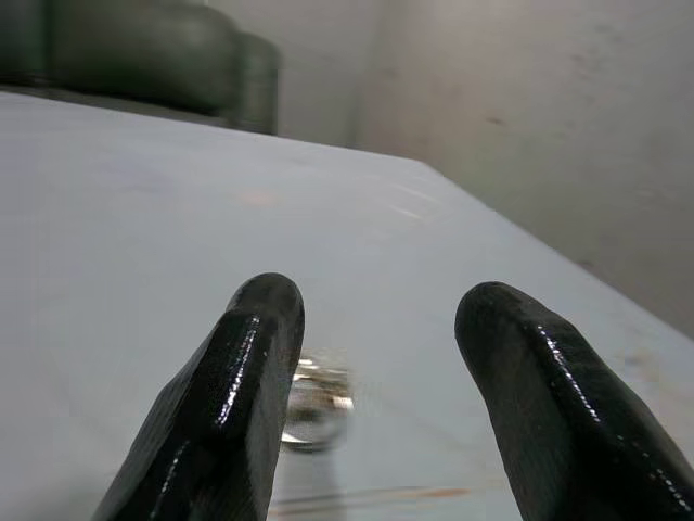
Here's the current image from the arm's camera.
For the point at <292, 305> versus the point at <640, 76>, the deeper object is the point at <640, 76>.
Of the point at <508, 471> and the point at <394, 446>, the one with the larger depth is the point at <394, 446>.
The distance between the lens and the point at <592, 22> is 832 mm.
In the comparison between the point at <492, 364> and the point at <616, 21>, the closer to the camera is the point at <492, 364>.
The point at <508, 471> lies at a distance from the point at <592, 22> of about 994 mm.
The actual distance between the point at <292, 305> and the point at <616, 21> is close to 982 mm.
